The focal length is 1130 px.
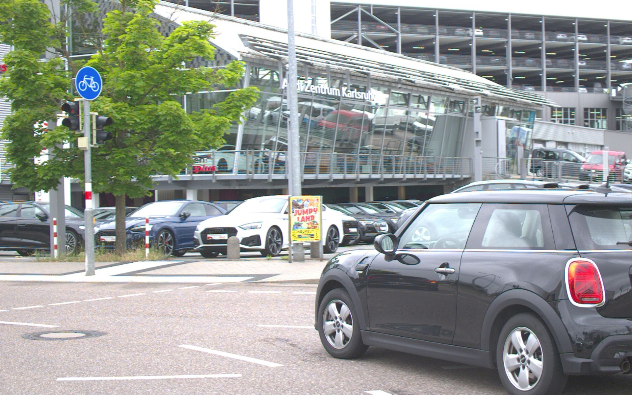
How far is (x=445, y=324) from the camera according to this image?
8.28 meters

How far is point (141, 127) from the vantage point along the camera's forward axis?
72.7ft

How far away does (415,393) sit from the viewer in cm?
807

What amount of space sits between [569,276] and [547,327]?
15.3 inches

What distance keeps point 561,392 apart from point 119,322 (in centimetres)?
680

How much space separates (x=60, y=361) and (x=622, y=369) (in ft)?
16.6

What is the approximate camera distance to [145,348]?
10.5 metres

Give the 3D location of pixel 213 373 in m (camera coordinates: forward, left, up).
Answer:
(9.06, 0.81, -1.43)

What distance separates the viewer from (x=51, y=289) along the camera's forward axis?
17800 millimetres

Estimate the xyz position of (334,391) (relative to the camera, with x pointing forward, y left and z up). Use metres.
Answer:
(8.13, -0.15, -1.42)

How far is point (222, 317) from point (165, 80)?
10610mm

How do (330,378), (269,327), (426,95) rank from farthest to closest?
(426,95) > (269,327) > (330,378)

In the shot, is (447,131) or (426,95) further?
(447,131)

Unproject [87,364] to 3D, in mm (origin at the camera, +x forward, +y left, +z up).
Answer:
(9573, 1919, -1440)

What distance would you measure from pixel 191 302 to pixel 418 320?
7.10 metres

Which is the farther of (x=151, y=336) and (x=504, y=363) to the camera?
(x=151, y=336)

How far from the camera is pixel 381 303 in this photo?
29.8 feet

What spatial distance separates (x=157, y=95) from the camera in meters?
23.6

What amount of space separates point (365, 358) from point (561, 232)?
1.89 m

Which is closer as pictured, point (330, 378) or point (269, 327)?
point (330, 378)

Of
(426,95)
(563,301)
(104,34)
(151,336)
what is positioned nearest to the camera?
(563,301)

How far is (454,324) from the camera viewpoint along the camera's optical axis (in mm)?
8170

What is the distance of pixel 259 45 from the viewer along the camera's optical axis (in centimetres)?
4343
